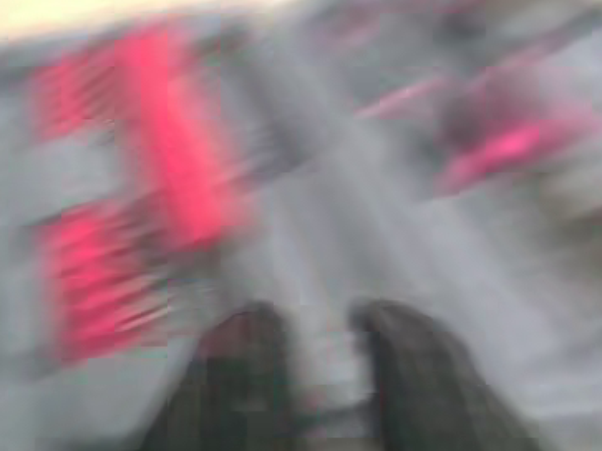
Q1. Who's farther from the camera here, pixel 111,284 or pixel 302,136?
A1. Pixel 302,136

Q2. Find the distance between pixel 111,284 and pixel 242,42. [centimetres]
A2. 10.8 cm

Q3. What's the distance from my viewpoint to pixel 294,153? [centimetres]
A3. 16.9 cm

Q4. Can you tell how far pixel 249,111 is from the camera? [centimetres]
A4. 19.2 cm

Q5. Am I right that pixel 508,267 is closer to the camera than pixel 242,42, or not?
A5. Yes

